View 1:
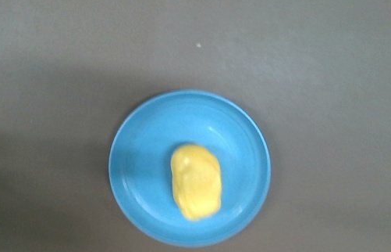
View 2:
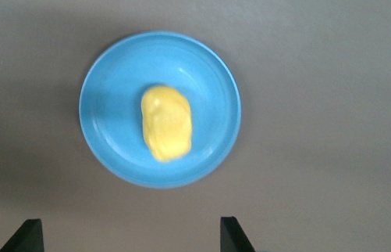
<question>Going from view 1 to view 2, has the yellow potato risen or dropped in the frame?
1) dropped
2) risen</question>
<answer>2)</answer>
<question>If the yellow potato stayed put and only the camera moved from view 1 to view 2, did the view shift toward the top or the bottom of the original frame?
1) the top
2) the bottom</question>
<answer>2)</answer>
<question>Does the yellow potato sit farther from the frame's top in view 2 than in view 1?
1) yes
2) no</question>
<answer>2)</answer>
